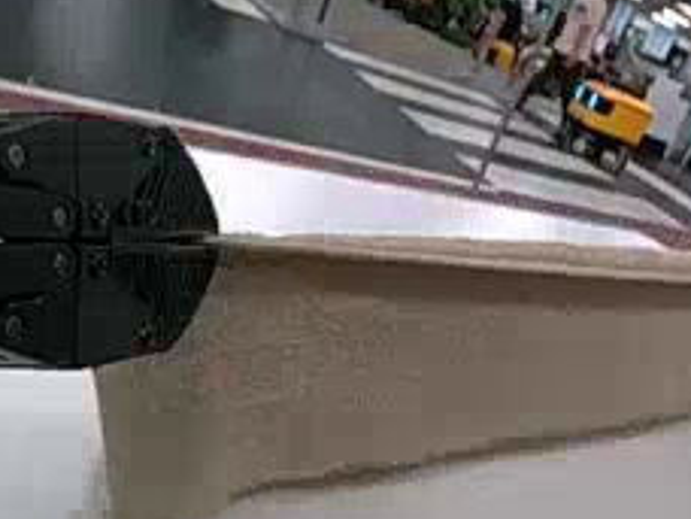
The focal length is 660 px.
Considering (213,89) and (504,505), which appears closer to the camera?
(504,505)

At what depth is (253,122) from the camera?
370.6 cm

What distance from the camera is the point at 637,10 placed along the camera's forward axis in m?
6.558

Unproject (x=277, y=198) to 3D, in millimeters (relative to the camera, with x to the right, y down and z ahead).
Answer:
(-65, -60, 659)

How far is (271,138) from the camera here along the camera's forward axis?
3.604 metres

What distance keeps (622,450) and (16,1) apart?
15.242 feet

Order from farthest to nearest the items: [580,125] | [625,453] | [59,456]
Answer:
1. [580,125]
2. [625,453]
3. [59,456]

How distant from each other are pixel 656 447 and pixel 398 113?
481.0 centimetres

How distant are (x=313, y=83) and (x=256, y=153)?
1883 millimetres

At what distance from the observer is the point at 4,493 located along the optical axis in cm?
30.6

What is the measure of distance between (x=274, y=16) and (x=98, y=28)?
9.416 ft

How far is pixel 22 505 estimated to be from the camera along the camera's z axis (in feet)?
1.001

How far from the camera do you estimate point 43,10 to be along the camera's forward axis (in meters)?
4.243

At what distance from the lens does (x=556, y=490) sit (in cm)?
42.4

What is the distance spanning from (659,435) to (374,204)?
38.0 centimetres

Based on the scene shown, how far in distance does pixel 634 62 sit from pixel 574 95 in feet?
3.706

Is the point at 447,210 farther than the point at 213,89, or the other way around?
the point at 213,89

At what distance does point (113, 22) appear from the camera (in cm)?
455.4

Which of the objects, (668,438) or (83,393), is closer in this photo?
(83,393)

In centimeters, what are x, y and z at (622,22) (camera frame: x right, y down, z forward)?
(294.8, -252.3, 658.3)

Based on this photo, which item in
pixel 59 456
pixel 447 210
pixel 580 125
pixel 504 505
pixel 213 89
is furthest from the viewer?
pixel 580 125

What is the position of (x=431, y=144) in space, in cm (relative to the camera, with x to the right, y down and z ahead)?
(63.1, -83.2, 468.6)

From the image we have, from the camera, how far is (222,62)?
467.6 cm
